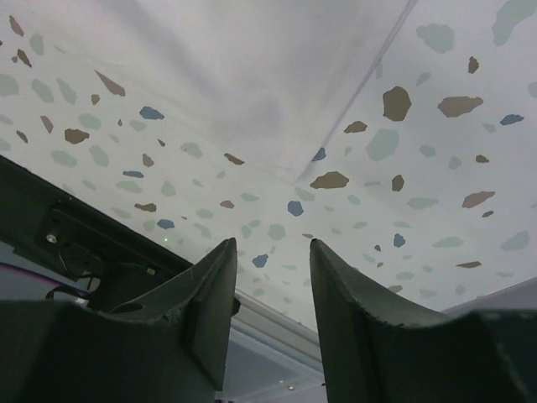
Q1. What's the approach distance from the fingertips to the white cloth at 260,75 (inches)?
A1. 3.8 inches

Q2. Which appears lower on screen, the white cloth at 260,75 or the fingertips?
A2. The fingertips

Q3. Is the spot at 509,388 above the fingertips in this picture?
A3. No

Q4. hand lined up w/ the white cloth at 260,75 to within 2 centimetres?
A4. No

